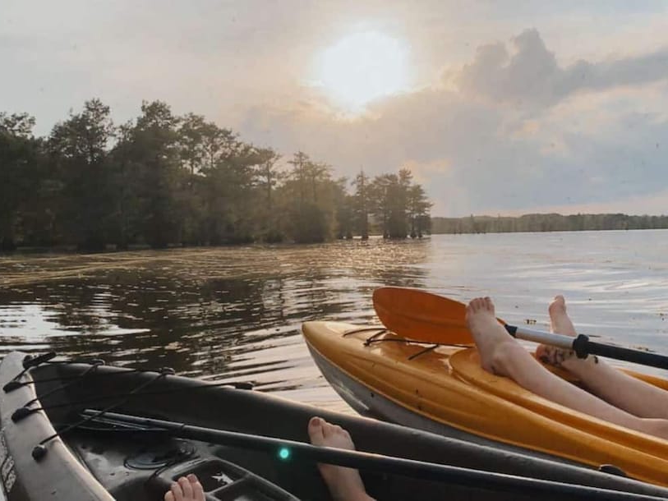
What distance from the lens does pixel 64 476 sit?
2.42 meters

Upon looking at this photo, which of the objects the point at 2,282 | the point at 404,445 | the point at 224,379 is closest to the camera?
the point at 404,445

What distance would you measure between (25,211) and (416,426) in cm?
5197

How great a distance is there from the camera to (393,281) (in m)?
15.1

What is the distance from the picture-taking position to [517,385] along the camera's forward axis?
3.53 meters

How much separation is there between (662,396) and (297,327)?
5.58 m

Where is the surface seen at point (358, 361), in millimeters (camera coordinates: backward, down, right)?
(-4532, 768, 170)

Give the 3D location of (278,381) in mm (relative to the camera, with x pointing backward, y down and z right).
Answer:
(-5667, 1131, -483)

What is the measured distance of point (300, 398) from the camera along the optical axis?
5242 mm

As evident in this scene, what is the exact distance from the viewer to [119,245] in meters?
48.0

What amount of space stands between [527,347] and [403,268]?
13.3 m

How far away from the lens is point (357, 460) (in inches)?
87.8

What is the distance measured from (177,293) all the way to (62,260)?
55.7 feet

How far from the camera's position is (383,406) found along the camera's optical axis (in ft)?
14.0

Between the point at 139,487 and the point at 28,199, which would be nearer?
the point at 139,487

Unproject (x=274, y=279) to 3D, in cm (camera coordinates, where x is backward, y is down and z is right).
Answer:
(-1615, 72, -148)

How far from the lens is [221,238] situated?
50921 mm

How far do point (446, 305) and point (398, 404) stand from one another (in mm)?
845

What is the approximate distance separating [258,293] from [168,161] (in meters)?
41.7

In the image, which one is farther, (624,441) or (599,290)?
(599,290)

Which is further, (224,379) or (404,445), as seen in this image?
(224,379)

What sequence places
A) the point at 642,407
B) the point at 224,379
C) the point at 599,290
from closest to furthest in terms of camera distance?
1. the point at 642,407
2. the point at 224,379
3. the point at 599,290

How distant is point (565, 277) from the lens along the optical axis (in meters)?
16.0
